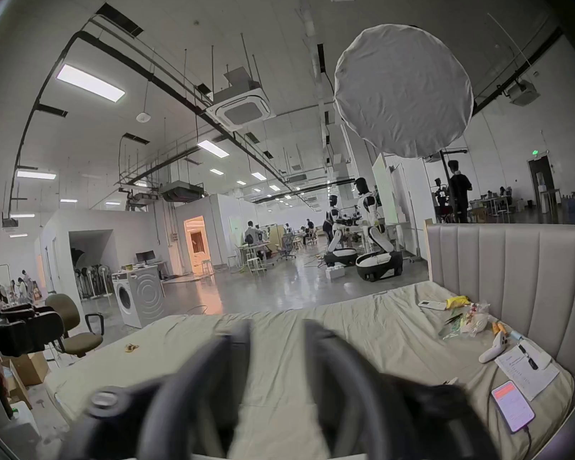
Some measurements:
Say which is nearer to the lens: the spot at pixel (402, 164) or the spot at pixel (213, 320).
spot at pixel (213, 320)
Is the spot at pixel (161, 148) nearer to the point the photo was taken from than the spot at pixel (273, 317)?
No.
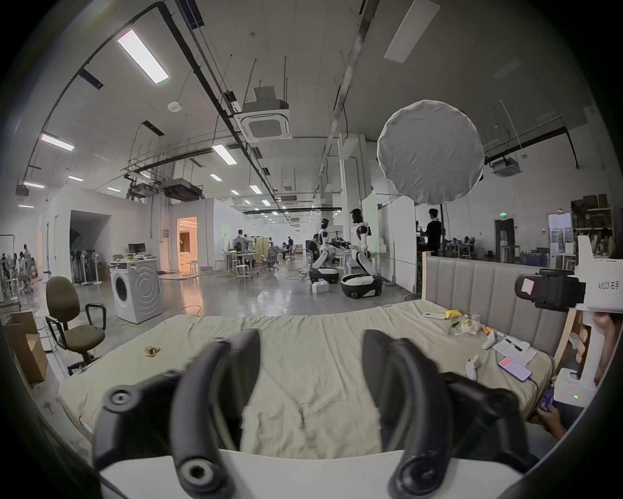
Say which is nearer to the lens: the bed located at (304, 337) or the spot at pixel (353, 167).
bed located at (304, 337)
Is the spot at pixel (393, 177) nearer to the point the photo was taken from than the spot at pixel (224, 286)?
Yes.
